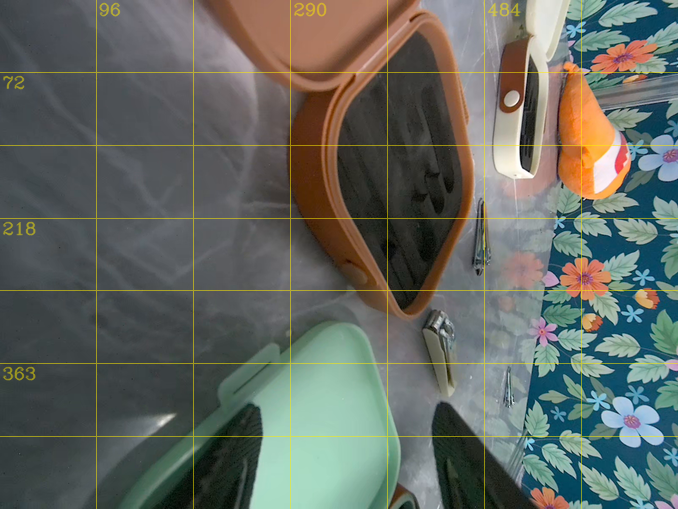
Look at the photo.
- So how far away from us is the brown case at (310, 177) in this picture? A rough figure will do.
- 9 cm
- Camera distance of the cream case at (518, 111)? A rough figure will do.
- 23 cm
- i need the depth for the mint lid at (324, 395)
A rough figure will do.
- 12 cm
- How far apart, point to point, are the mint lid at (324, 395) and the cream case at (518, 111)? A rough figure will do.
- 26 cm
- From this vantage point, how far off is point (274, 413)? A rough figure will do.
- 11 cm
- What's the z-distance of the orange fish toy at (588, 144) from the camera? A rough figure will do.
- 44 cm
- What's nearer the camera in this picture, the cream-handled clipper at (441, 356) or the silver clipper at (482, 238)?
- the cream-handled clipper
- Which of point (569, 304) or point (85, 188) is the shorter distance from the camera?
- point (85, 188)
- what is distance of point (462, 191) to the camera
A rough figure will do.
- 18 cm
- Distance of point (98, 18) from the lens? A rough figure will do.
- 6 cm
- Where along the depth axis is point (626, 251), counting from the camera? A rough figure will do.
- 56 cm
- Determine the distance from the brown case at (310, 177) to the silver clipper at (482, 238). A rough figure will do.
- 21 cm
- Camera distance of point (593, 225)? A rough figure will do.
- 60 cm
